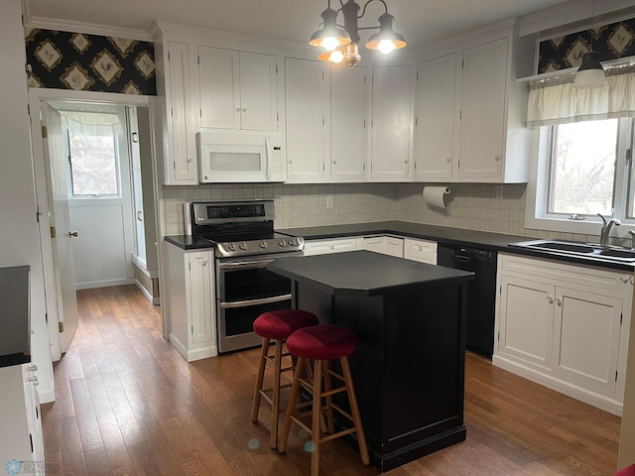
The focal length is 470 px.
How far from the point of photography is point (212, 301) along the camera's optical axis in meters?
3.74

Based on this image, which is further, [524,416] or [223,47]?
[223,47]

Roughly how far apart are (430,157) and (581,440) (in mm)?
2661

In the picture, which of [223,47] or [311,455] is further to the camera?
[223,47]

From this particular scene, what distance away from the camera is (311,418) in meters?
2.76

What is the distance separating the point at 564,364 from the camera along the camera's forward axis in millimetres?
3037

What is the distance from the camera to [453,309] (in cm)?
245

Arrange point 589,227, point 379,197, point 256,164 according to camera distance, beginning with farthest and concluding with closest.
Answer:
point 379,197 > point 256,164 > point 589,227

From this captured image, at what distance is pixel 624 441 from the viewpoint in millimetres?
1587

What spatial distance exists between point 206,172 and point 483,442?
2762mm

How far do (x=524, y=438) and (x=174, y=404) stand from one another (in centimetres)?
205

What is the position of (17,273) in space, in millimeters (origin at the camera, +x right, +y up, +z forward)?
(-1411, -166, 2227)

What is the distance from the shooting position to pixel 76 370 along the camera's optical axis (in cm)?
354

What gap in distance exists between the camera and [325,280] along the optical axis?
222 cm

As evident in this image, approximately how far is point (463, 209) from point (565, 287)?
1577mm

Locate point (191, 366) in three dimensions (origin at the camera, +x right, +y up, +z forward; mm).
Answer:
(-945, -968, 3568)

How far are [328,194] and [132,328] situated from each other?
231cm

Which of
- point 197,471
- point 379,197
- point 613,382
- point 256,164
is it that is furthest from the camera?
point 379,197

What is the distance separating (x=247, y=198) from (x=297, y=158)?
0.60 metres

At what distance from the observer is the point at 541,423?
2697 millimetres

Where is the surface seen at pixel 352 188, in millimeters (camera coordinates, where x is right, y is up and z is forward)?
(373, 520, 5012)

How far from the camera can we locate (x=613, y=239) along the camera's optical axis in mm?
3270

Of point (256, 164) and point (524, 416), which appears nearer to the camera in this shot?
point (524, 416)
